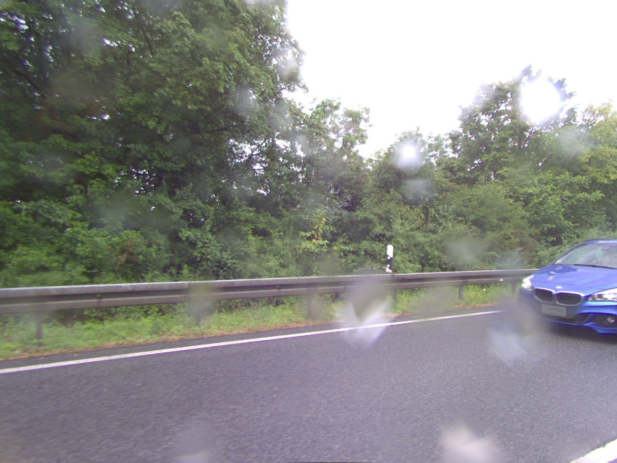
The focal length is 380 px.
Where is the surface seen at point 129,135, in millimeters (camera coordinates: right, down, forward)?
(-4010, -2076, 8801)

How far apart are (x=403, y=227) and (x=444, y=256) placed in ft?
5.26

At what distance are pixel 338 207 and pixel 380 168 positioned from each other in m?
2.45

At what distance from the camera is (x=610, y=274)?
604 centimetres

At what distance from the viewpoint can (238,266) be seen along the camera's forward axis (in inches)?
323

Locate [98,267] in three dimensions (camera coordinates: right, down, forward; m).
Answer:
(-3.89, 0.64, 7.31)

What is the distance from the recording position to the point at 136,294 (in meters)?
5.68

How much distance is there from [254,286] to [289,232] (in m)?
3.97

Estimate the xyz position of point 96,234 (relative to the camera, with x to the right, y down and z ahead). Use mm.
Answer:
(-3928, 49, 7300)

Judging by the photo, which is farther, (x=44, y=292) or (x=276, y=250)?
(x=276, y=250)

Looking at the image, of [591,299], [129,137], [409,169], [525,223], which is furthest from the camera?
[525,223]

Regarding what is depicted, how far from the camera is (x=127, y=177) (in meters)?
8.99

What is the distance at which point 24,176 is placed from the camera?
332 inches

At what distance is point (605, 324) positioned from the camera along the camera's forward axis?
614cm

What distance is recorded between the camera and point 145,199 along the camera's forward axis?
9348mm

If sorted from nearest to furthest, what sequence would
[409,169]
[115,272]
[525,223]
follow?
1. [115,272]
2. [409,169]
3. [525,223]

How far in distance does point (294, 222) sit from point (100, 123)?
16.4ft

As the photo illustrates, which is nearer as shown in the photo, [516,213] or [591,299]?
[591,299]

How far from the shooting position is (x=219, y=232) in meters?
9.43

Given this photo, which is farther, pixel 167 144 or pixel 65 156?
pixel 167 144

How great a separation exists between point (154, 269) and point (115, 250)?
0.93 meters

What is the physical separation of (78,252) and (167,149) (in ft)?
9.94

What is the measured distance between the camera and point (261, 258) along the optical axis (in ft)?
28.8
